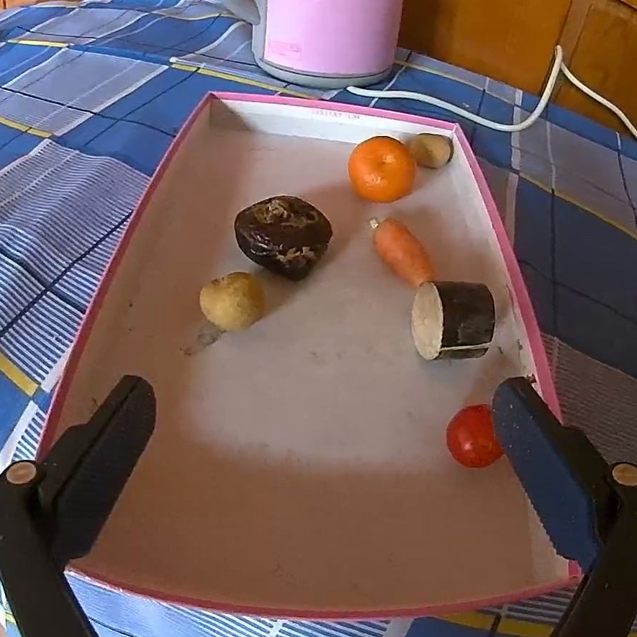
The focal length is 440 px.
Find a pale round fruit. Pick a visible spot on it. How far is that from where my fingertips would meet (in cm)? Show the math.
Where the fingertips would meet: pixel (321, 368), depth ~ 13.1 cm
Pale round fruit: pixel (232, 300), depth ~ 18.1 cm
Forward = object depth - fingertip depth = 18.1 - 13.1 = 5.0 cm
Right of the fingertips ~ -3.7 cm
Down from the fingertips ~ -1.5 cm
Straight-line distance = sqrt(forward**2 + right**2 + down**2) = sqrt(5.0**2 + (-3.7)**2 + (-1.5)**2) = 6.4 cm
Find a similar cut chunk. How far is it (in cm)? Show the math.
Position in the image: (454, 319)
Opposite edges: (452, 281), (455, 358)
Size in the image = sqrt((455 - 452)**2 + (358 - 281)**2) = 77 px
Actual size ~ 3.3 cm
Distance from the camera = focal length * actual size / size in the image = 440 * 3.3 / 77 = 18.9 cm
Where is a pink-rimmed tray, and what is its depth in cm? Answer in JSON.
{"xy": [350, 399], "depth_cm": 17.8}
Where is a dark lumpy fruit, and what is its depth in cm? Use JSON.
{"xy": [283, 237], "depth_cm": 20.8}
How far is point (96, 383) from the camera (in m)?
0.158
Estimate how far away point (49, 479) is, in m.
0.062
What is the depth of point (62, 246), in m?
0.218
